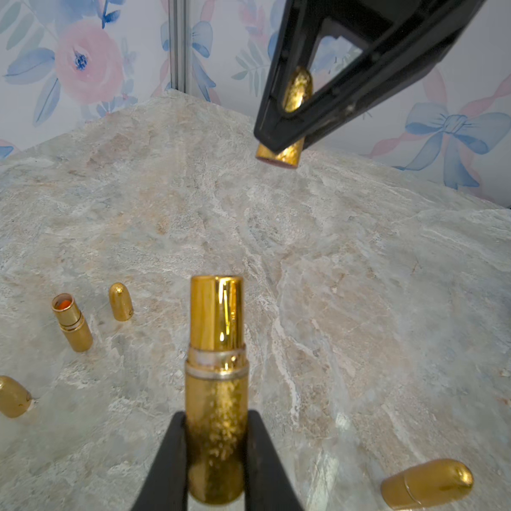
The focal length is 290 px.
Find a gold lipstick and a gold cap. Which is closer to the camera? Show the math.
Gold lipstick: pixel (215, 360), depth ≈ 7.4 cm
Gold cap: pixel (11, 398), depth ≈ 20.7 cm
Compare the depths: 7.4 < 20.7
Closer: gold lipstick
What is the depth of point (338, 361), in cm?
27.1
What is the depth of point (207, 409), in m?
0.07
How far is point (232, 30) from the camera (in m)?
0.59
